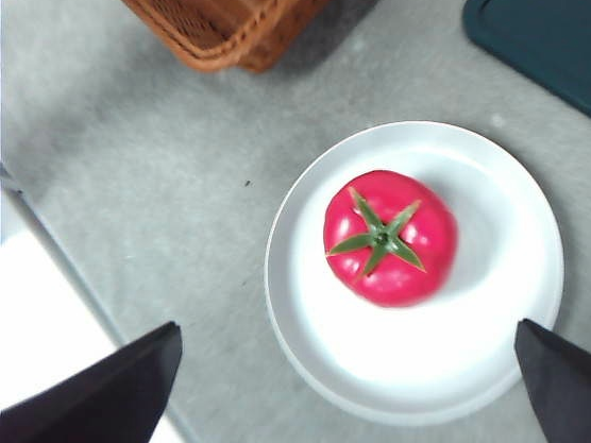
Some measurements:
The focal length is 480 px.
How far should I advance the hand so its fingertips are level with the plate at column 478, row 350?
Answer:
About 13.2 cm.
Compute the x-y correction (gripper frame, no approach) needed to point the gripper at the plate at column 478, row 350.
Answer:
Right: 7.6 cm; down: 10.2 cm.
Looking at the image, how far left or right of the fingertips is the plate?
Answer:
Right: 7.6 cm.
